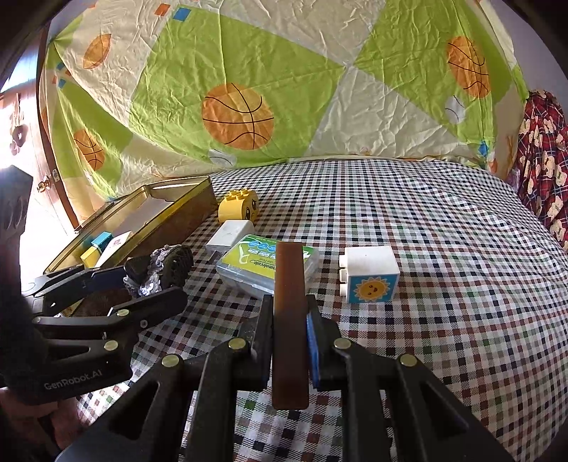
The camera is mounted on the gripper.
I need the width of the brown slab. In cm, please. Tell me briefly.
The brown slab has a width of 1.5 centimeters.
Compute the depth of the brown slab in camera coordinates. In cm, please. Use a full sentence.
By my estimate, the brown slab is 7.8 centimeters from the camera.
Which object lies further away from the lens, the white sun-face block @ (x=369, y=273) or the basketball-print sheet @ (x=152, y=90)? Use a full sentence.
In terms of distance to the camera, between the white sun-face block @ (x=369, y=273) and the basketball-print sheet @ (x=152, y=90) the larger belongs to the basketball-print sheet.
